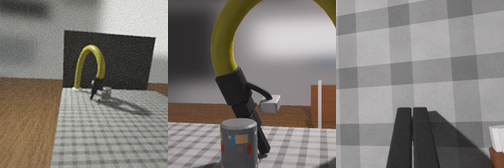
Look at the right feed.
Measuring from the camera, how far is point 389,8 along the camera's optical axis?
127 mm

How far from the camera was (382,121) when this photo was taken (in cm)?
12.2

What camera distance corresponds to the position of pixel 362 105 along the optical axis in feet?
0.41

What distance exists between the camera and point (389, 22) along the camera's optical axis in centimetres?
12.6

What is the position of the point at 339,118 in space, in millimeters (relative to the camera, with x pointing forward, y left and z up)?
(129, 72, -31)

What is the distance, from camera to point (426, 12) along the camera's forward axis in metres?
0.12

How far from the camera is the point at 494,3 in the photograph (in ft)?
0.37

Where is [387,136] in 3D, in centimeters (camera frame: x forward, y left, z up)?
(12.1, 2.7, -4.3)

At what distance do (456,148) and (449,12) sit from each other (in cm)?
10.4

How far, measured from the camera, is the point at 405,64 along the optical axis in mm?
122

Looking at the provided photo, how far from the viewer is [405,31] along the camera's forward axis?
123 millimetres

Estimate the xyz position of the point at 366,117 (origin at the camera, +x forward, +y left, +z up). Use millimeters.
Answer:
(125, 46, -28)

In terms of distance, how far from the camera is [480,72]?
112mm
